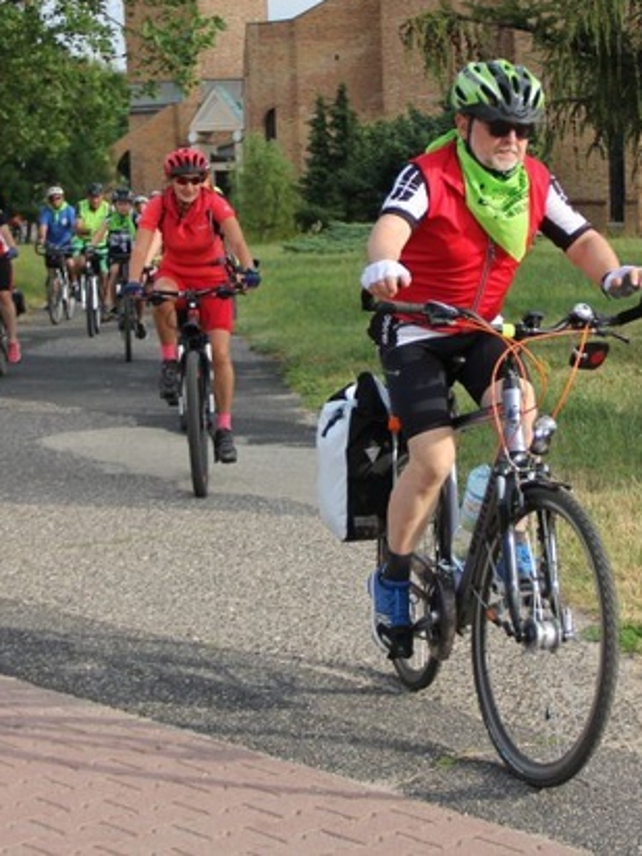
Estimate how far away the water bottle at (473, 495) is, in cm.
580.5
